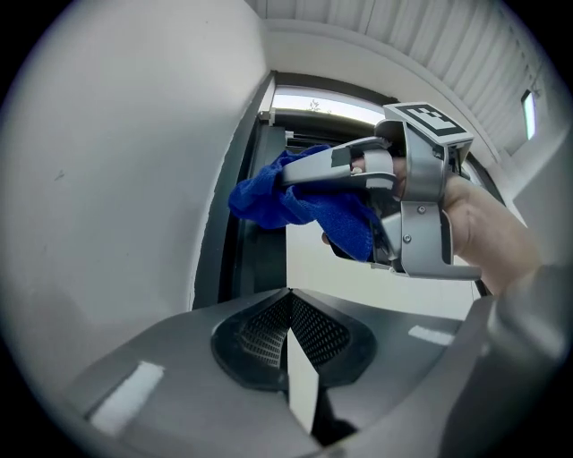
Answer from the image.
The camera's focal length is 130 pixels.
point <247, 106> distance from viewpoint: 272 millimetres
closest between point <218, 186> and point <320, 333>: point <320, 333>
point <269, 202> depth from viewpoint: 127 millimetres
camera-to-point <177, 191> distance: 98 millimetres
point <218, 221> range from camera: 139 millimetres
point <267, 261> distance to camera: 134 millimetres
distance from point <269, 202> to point <218, 186>: 85 millimetres
